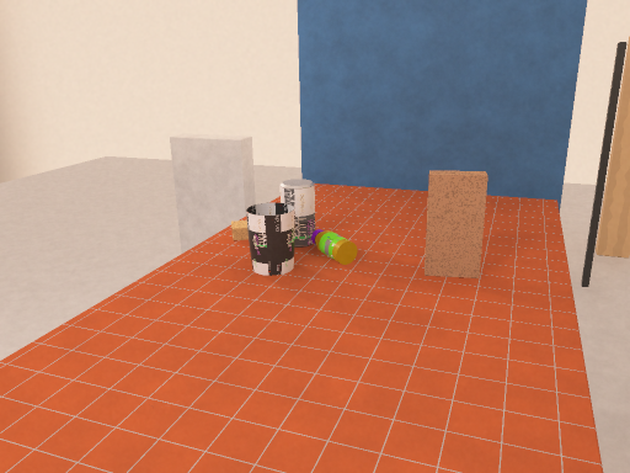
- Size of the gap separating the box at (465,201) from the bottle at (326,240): 11.9 centimetres
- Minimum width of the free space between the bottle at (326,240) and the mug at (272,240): 5.9 centimetres
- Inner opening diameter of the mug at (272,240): 7.9 centimetres
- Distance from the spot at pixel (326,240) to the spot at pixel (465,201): 25.6 centimetres
